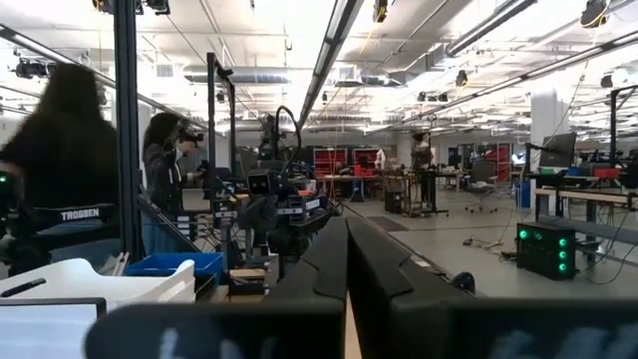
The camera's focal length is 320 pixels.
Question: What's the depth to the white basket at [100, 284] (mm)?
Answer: 449

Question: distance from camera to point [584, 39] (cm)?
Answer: 410.4

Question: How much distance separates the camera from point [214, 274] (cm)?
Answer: 58.0

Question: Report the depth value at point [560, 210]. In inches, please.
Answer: 139.1

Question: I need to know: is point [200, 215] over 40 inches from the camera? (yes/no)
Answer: Yes.

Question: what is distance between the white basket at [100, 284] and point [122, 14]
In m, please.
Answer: 0.575

